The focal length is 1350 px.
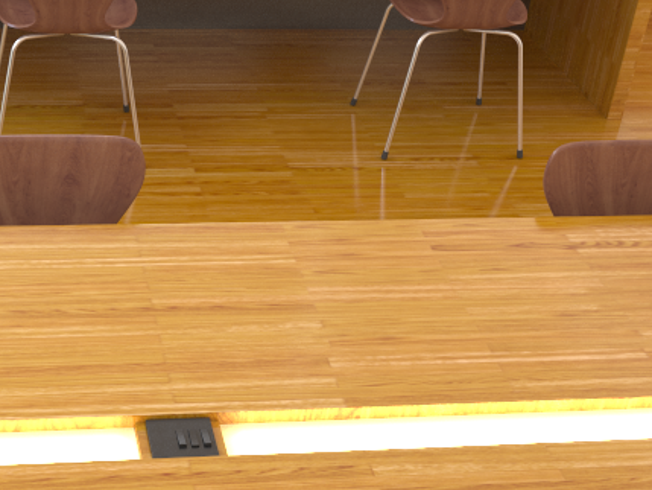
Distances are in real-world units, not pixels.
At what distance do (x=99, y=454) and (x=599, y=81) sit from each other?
298cm

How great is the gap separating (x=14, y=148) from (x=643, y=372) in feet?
3.59

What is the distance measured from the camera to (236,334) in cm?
202

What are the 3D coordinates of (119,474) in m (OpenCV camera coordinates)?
(-0.27, 0.30, 1.71)

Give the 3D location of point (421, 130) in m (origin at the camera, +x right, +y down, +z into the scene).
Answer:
(0.28, -0.34, 4.15)

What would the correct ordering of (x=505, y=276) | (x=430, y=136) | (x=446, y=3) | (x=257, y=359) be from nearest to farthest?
(x=257, y=359) < (x=505, y=276) < (x=446, y=3) < (x=430, y=136)

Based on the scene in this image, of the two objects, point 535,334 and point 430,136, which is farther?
point 430,136

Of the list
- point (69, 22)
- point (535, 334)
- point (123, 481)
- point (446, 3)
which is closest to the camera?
point (123, 481)

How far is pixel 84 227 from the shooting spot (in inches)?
88.1

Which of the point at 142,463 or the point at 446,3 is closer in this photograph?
the point at 142,463

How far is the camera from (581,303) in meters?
2.22

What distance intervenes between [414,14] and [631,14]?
28.5 inches

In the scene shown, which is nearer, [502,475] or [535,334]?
[502,475]

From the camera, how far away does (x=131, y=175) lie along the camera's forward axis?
2365 millimetres

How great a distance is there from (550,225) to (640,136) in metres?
1.95

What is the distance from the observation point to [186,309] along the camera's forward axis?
2.06m

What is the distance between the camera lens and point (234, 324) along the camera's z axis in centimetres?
204

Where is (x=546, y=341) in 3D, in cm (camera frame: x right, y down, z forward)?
(33, 15, 211)

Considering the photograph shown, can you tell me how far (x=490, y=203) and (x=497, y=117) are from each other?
1.86ft

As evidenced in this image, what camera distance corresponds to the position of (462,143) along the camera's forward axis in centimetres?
410

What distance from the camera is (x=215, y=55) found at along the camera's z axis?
4.46 metres

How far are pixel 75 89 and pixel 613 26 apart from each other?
1.67 meters

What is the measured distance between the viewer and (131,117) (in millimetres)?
3996
